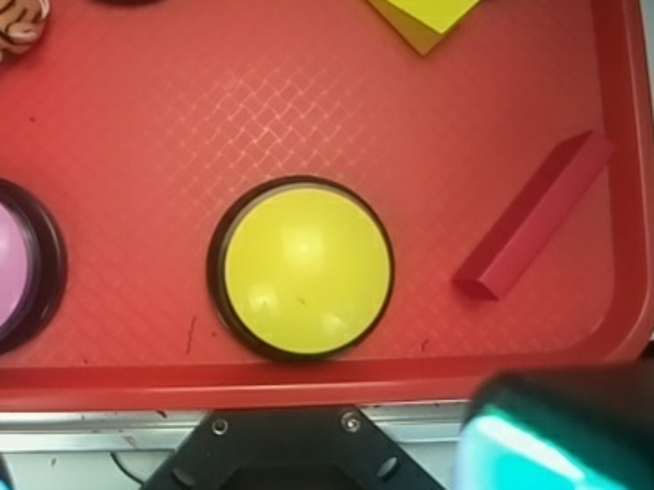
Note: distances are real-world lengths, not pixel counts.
How long would a straight line from the spot at pixel (373, 451) to the spot at pixel (334, 301) be? I get 0.074m.
How long would a straight line from the spot at pixel (6, 312) to the spot at pixel (599, 166) be? I get 0.277m.
How long would a straight line from the spot at pixel (523, 328) to the spot at pixel (364, 146) be? I get 0.120m.
how far away is the spot at pixel (599, 166) from the camera in this shot I'd estimate 0.288m.
How much distance separates the camera from the spot at pixel (373, 451)? The depth is 0.274m.
Who's farther from the camera here, the spot at pixel (364, 146) or the spot at pixel (334, 301)? The spot at pixel (364, 146).
Work out how far the spot at pixel (6, 312) is from the camera's viewpoint. Roughly 0.243m from the viewpoint.
